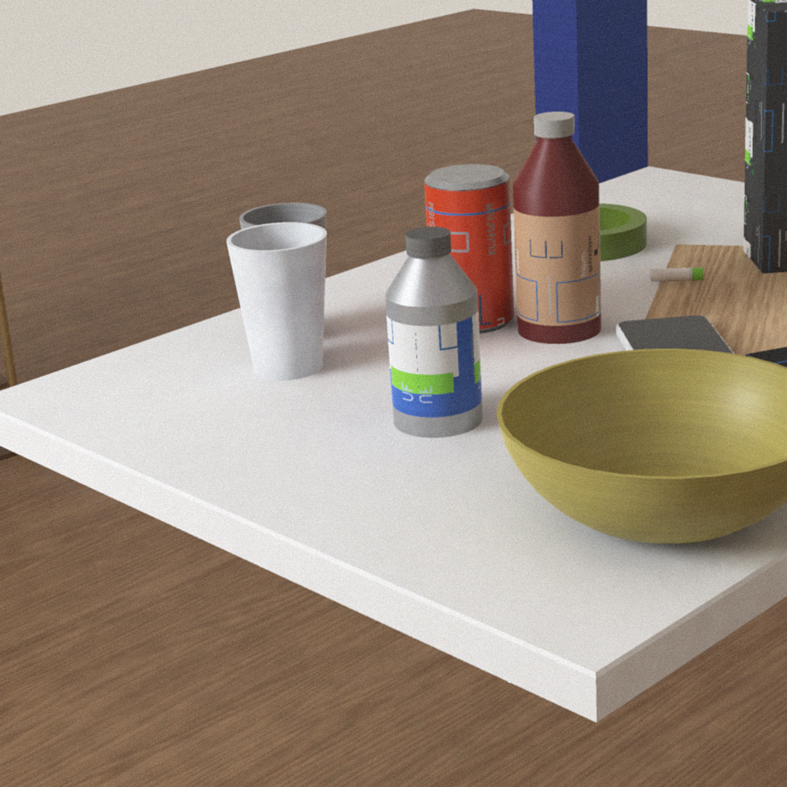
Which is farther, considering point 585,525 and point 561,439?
point 561,439

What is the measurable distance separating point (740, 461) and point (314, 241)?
1.263 feet

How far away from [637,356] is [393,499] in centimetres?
18.2

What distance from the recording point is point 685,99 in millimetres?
5502

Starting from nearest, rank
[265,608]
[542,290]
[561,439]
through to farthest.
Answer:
1. [561,439]
2. [542,290]
3. [265,608]

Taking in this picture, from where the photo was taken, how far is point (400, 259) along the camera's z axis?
1.510 meters

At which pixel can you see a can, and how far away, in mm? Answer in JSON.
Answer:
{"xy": [477, 233], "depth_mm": 1281}

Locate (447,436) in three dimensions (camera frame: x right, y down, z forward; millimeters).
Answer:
(36, 29, 1130)

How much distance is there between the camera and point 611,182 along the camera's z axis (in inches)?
67.30

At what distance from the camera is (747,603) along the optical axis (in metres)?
0.929

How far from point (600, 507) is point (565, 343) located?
1.236ft

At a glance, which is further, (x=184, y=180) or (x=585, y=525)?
(x=184, y=180)

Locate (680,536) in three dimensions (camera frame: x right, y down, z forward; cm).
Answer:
(16.0, 8.0, 93.1)

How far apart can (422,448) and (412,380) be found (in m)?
0.046

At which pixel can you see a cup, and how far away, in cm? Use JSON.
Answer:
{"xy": [282, 296], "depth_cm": 121.4}

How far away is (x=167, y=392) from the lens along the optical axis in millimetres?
1239

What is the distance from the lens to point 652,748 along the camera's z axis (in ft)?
6.854

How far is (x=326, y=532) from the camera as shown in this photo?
39.66 inches

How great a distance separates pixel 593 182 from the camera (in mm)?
1254
